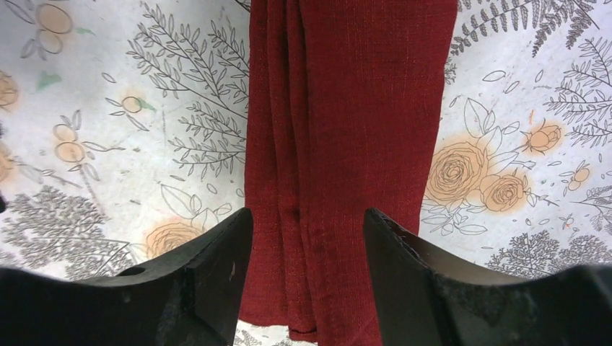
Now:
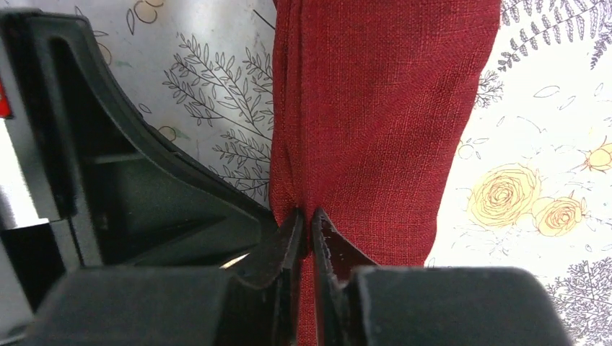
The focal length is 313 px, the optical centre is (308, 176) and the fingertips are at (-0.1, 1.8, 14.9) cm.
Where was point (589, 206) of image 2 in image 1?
[530, 183]
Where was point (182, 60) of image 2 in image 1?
[147, 30]
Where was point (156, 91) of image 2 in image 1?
[120, 60]
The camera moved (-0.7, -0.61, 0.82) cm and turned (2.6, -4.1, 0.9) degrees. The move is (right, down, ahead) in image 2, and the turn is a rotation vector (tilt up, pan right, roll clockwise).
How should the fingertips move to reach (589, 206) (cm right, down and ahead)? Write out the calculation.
Match in image 1: (530, 183)
Lens distortion: small
Corrected for the turn = (530, 183) rotated by (-2.6, 4.1, -0.9) degrees = (566, 194)
Disparity in x = 566 - 589 = -23 px
Pixels from centre = 566 - 308 = 258 px
Depth = (focal length · move right - pixels from centre · move ahead) / disparity = (313 · (-0.7) - 258 · 0.82) / (-23) = (-219.1 - 211.56) / (-23) = -430.66 / (-23) = 18.7 cm
Right of the camera ≈ 17.0 cm
Down from the camera ≈ 1.8 cm
Offset = (right, down, depth) - fingertips = (17.0, 1.8, 18.7) - (-0.1, 1.8, 14.9) = (17.1, 0.0, 3.8) cm
Is that point where the fingertips would close? no
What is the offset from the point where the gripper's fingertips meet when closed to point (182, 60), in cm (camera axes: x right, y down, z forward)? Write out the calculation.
Match in image 1: (147, 30)
Lens distortion: small
Corrected for the turn = (147, 30) rotated by (-2.6, 4.1, -0.9) degrees = (175, 54)
Disparity in x = 175 - 182 = -7 px, too small to triangulate
Estimated depth ≈ 13.6 cm
Right of the camera = (x - centre x) · depth / focal length = (182 - 308) · 13.6 / 313 = -5.5 cm
Down from the camera = (y - centre y) · depth / focal length = (60 - 176) · 13.6 / 313 = -5.0 cm
Offset = (right, down, depth) - fingertips = (-5.5, -5.0, 13.6) - (-0.1, 1.8, 14.9) = (-5.4, -6.8, -1.3) cm
Is that point where the fingertips would close? no
